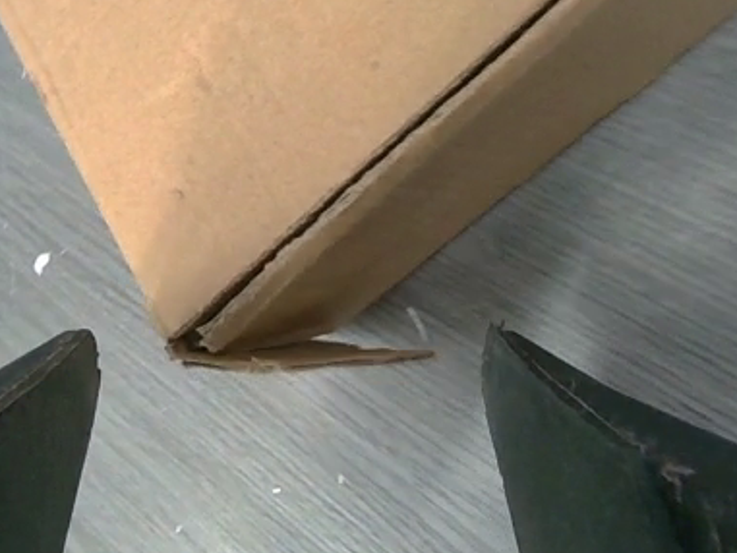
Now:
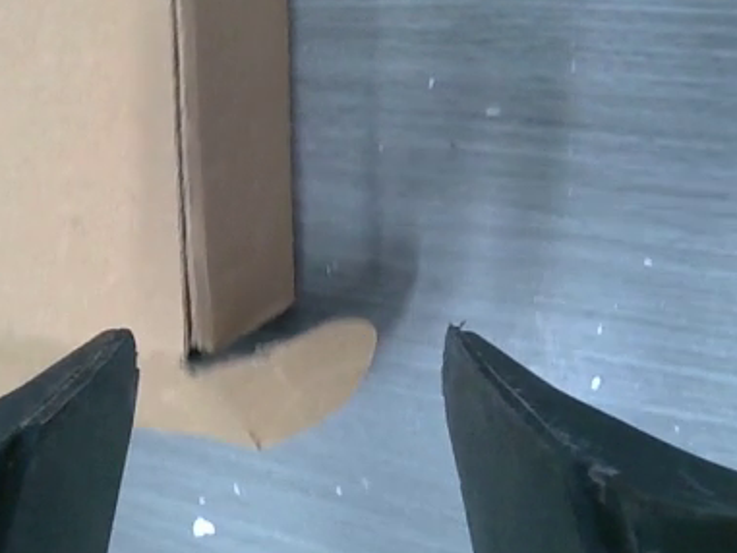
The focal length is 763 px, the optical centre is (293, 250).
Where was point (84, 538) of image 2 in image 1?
on the gripper
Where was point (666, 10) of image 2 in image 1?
out of view
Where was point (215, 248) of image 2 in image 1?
moved
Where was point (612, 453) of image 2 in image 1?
on the gripper
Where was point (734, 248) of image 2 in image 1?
out of view
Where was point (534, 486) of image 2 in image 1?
on the gripper
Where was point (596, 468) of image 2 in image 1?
on the gripper
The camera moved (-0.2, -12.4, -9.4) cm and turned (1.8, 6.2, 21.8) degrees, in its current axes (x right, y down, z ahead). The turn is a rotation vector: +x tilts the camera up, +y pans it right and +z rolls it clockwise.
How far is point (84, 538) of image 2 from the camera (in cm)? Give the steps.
Same point in image 1: it moves with the camera, so can't triangulate
Depth ~ 11.4 cm
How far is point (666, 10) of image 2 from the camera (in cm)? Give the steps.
Same point in image 1: out of view, so can't triangulate
Depth ~ 21.0 cm
